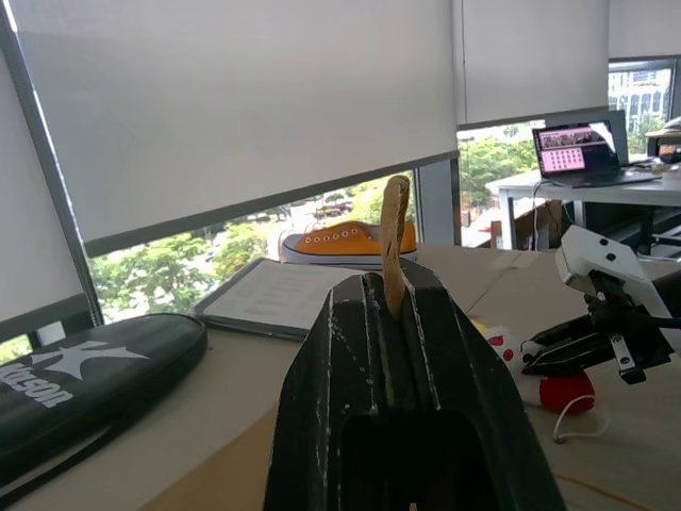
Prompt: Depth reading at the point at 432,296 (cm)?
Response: Roughly 7.3 cm

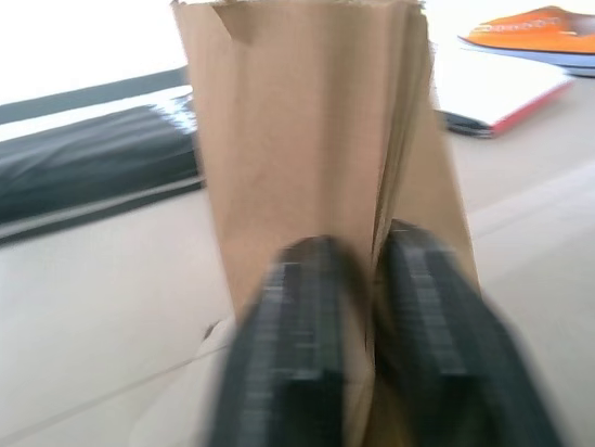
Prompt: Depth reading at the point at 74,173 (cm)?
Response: Roughly 38.4 cm

